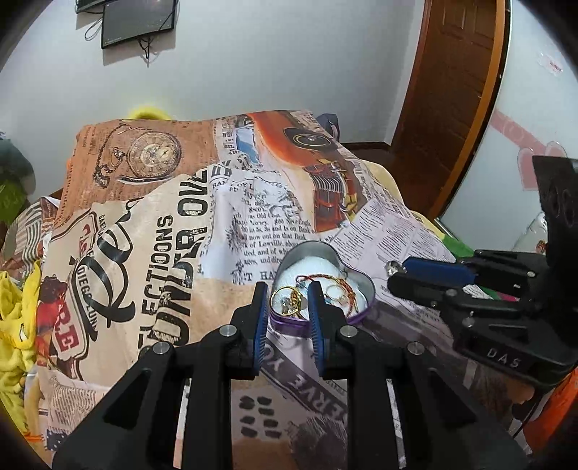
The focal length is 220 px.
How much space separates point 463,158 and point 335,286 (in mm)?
1131

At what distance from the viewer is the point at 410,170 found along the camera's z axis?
1.795 m

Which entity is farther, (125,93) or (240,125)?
(125,93)

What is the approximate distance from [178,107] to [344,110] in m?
1.221

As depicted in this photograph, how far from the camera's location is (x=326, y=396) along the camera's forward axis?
0.476 ft

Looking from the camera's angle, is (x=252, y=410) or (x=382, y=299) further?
(x=382, y=299)

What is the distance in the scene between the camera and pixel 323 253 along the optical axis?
238 millimetres

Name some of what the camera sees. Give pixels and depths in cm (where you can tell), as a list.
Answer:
- newspaper-print bedspread (162, 253): 22.7 cm
- purple heart-shaped tin (365, 289): 20.2 cm
- wooden door (459, 90)
- gold ring (274, 297)

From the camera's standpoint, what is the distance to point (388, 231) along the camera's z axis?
296mm

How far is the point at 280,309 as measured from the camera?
0.606 feet

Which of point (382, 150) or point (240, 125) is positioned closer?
point (240, 125)

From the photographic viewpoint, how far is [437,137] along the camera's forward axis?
1.412m

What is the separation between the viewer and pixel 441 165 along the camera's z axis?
1456mm

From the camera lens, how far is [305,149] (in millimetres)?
560

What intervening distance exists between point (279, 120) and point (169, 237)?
0.534m

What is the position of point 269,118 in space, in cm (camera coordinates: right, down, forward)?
(-6.5, -36.1, 63.4)

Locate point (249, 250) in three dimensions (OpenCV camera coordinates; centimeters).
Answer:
(-4.7, 2.1, 25.4)

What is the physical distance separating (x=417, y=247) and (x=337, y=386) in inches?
8.61
